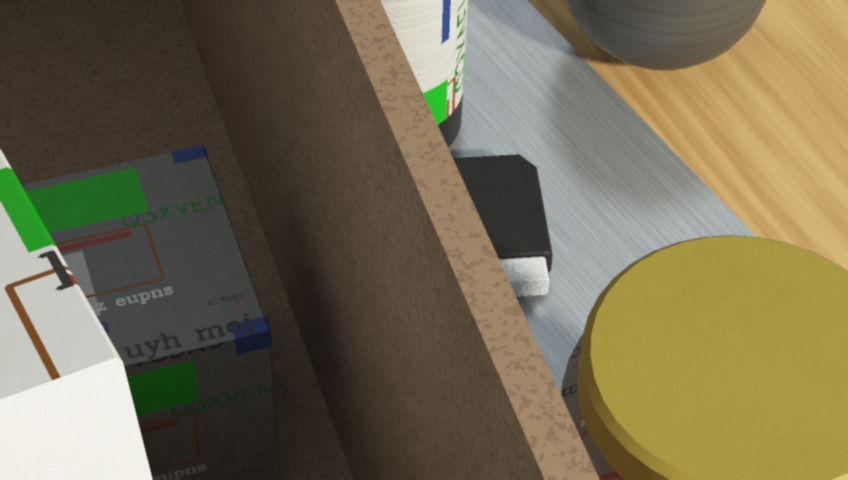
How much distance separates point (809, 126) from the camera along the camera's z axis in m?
0.649

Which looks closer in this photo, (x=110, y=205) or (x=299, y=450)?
(x=110, y=205)

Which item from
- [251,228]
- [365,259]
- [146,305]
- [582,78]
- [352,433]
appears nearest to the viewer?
[365,259]

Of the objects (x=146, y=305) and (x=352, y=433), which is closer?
(x=146, y=305)

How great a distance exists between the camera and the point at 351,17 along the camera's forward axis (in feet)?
1.401

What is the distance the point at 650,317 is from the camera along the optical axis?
0.468 metres

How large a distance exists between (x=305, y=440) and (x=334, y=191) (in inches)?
4.06

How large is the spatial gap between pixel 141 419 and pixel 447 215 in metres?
0.143

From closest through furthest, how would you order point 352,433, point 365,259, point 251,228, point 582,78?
point 365,259, point 352,433, point 251,228, point 582,78

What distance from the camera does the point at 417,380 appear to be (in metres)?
0.438

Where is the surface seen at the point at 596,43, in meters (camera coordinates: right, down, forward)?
(0.054, -0.062, 0.644)

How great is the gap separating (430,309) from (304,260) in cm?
14.2

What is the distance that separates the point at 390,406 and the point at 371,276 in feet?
0.111

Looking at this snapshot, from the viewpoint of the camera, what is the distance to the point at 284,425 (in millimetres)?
563

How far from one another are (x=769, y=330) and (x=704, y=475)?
0.144 feet

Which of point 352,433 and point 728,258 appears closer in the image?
point 728,258

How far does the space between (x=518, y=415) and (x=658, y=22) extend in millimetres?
280

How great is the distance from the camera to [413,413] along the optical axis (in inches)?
17.75

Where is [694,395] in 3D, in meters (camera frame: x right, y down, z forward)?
(0.060, 0.034, 0.454)

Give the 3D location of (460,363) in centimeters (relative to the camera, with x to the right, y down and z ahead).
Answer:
(0.7, 2.4, 39.5)

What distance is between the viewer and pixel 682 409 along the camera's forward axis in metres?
0.451

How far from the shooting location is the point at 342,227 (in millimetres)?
482

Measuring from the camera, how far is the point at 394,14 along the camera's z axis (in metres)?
0.579
